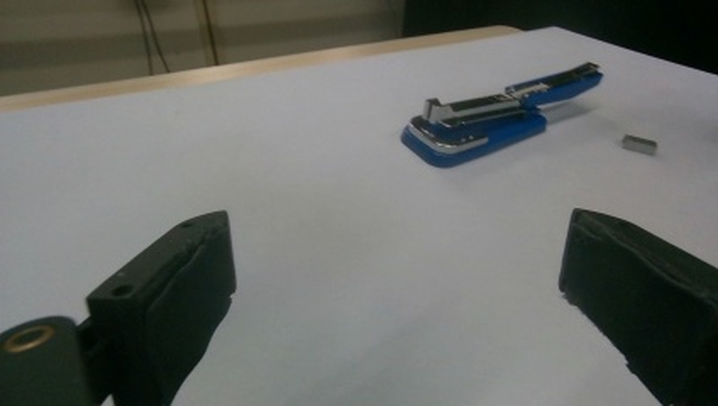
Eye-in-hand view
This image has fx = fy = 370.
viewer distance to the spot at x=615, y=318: 3.0 inches
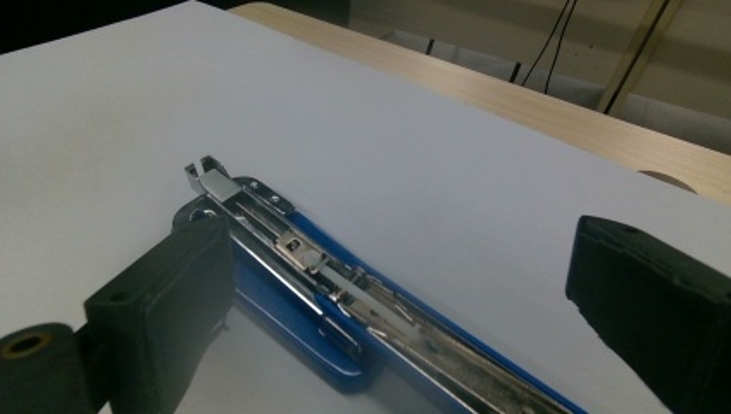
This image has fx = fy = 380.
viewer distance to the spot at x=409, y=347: 5.2 inches
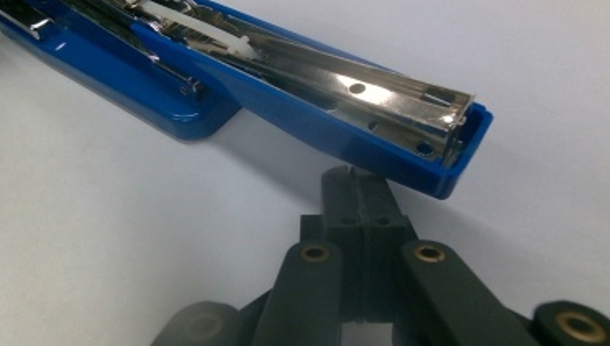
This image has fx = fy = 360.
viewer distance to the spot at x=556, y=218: 4.4 inches
